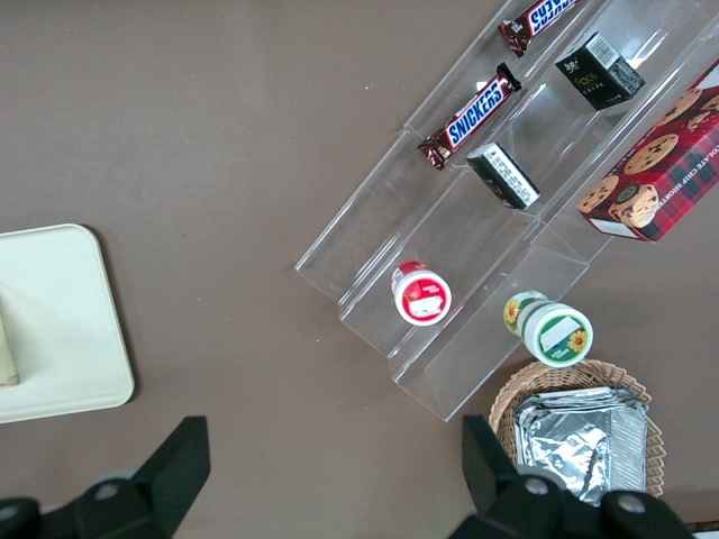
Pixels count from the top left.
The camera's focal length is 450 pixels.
Seen from the camera, the spot at (493, 247) lies at a depth of 60.3 centimeters.
Between the spot at (183, 347) and the spot at (121, 337), the distance is 8.4 centimeters.
The spot at (171, 270) and the spot at (258, 188) are 16.5 centimeters apart.
In camera coordinates, the spot at (258, 188) has a depth of 59.0 centimeters.
From the lens, the spot at (171, 270) is about 60.7 centimeters away.
The range from the camera to the spot at (504, 44) is 55.8 centimeters.
The depth at the spot at (121, 337) is 62.0 centimeters.
The distance from the camera to the spot at (512, 219) is 59.6 centimeters.
